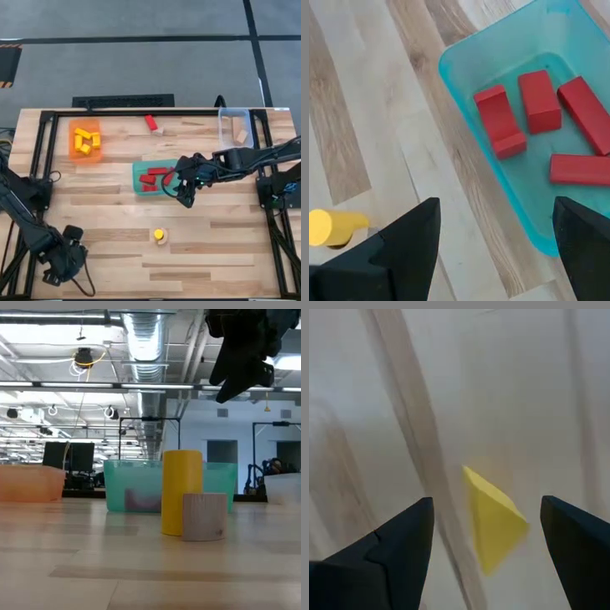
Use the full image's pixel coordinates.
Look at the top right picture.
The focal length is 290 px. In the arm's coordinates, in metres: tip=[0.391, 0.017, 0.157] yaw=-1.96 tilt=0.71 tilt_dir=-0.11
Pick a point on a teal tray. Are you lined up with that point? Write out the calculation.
Teal tray: pixel (537, 186)
Going straight down, the gripper lands at: (524, 234)
Error right in the picture ≈ 0.014 m
Error up in the picture ≈ 0.044 m
Picture right, in the arm's axes = (cos(yaw), sin(yaw)) = (cos(-1.96), sin(-1.96)) = (-0.379, -0.925)
Picture up, in the arm's axes = (-sin(yaw), cos(yaw)) = (0.925, -0.379)
Move = error right × picture right + error up × picture up = 0.014 × (-0.379, -0.925) + 0.044 × (0.925, -0.379) = (0.035, -0.030) m
Target = tip + move = (0.391, 0.017) + (0.035, -0.030) = (0.426, -0.013) m
Length of the move = √(0.035² + (-0.030)²) = 0.046 m
Lined up (within 0.02 m)? 0.046 ≥ 0.02, so no
